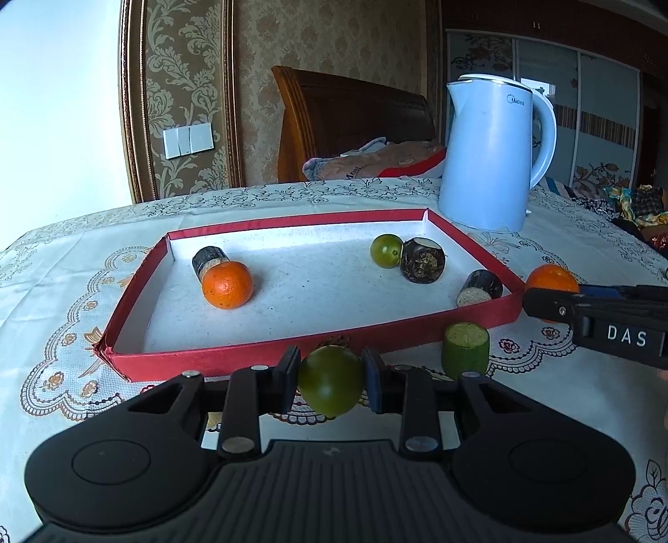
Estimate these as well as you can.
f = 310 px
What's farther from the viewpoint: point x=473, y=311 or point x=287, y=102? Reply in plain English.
It would be point x=287, y=102.

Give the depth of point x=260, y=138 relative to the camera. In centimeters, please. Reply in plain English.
Depth: 113.2 cm.

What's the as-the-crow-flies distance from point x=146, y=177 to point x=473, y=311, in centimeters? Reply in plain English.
~88.9 cm

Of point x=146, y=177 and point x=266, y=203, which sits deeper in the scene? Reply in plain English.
Point x=146, y=177 is further away.

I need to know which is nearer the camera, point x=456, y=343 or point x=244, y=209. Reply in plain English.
Point x=456, y=343 is nearer the lens.

